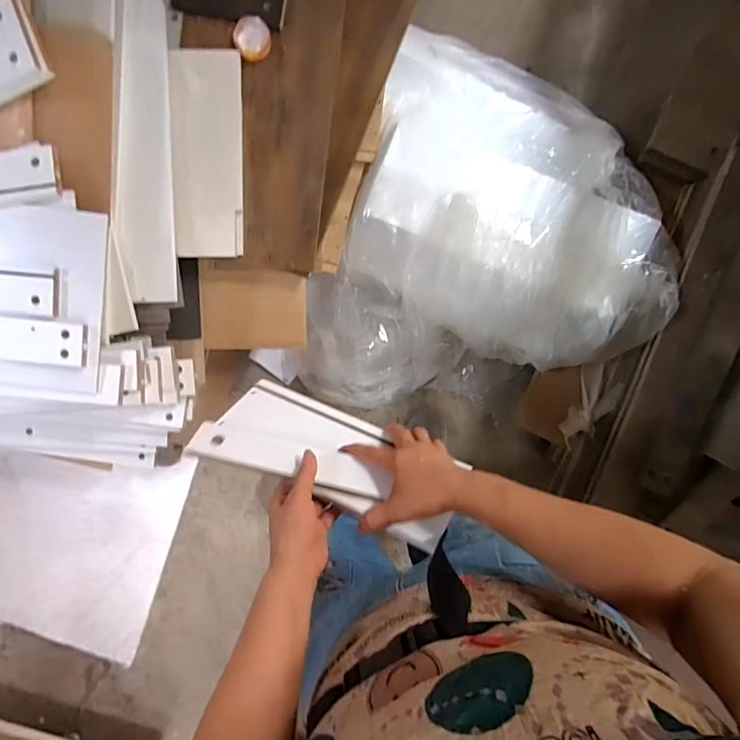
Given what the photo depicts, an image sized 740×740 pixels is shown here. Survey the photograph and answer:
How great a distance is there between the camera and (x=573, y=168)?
991mm

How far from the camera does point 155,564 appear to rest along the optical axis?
4.349 ft

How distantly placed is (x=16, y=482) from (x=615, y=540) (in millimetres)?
1526

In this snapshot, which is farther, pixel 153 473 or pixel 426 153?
pixel 153 473

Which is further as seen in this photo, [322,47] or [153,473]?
[153,473]

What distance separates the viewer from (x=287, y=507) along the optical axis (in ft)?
1.501

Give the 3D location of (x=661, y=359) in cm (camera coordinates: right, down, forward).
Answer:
(61.6, -2.2, 100.8)

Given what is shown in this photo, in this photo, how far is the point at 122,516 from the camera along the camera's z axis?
1287mm

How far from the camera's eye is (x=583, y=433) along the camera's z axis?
3.596 ft

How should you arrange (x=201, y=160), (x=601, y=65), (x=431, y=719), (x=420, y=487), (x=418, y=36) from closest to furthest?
(x=431, y=719)
(x=420, y=487)
(x=201, y=160)
(x=418, y=36)
(x=601, y=65)

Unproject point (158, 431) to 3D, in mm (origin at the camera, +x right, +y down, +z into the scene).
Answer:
(-451, 131, 970)

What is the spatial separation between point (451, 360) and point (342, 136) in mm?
614

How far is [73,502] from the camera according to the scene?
128.7 centimetres

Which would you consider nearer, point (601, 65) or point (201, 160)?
point (201, 160)

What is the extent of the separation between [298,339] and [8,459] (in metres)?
0.972

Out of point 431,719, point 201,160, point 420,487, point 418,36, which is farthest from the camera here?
point 418,36

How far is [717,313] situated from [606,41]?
0.739 m

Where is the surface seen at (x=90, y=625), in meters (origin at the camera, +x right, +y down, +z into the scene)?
(-0.839, 0.767, 1.350)

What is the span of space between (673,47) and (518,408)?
35.30 inches

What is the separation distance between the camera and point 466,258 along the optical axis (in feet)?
3.052

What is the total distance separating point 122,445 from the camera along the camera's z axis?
40.58 inches

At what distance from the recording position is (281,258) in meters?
0.942

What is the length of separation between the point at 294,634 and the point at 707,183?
3.968 feet
